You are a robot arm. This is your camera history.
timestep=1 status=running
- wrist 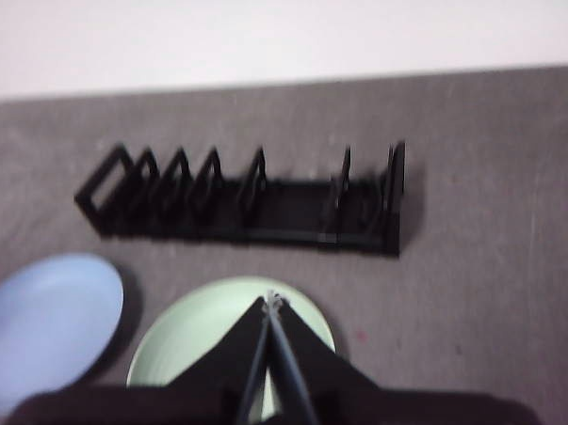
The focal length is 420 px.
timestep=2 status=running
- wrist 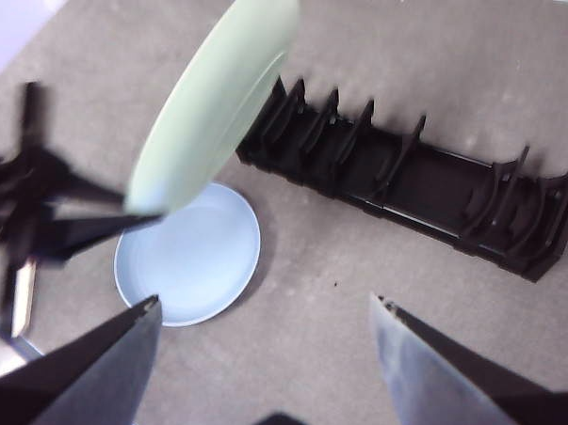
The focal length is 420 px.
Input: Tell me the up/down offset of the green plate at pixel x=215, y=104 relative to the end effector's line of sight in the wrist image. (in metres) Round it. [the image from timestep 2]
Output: up by 0.04m
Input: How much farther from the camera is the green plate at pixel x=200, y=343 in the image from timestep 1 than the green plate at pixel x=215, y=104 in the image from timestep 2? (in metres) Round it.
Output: 0.15m
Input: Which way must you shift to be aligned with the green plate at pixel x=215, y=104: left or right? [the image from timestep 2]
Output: left
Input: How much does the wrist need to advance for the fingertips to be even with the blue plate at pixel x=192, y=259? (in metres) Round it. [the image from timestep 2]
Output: 0.40m
